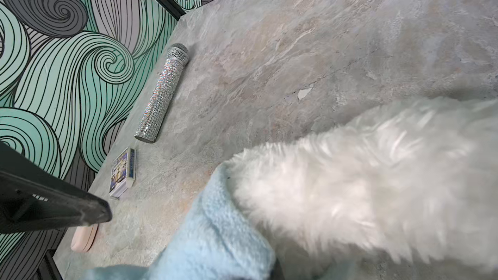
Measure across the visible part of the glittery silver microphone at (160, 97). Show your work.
Physical size ≈ 22.6 cm
Opposite edges: (144, 141), (181, 44)
Size in the image = sqrt((181 - 144)^2 + (141 - 44)^2) = 104 px
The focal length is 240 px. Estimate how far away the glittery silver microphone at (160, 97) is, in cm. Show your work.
Distance = focal length * physical size / size in the image = 240 * 22.6 / 104 = 52.2 cm
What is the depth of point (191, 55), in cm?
59.0
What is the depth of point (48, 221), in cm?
13.0
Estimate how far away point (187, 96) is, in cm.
51.0
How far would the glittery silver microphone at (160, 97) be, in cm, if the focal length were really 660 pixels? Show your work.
Distance = focal length * physical size / size in the image = 660 * 22.6 / 104 = 143.4 cm
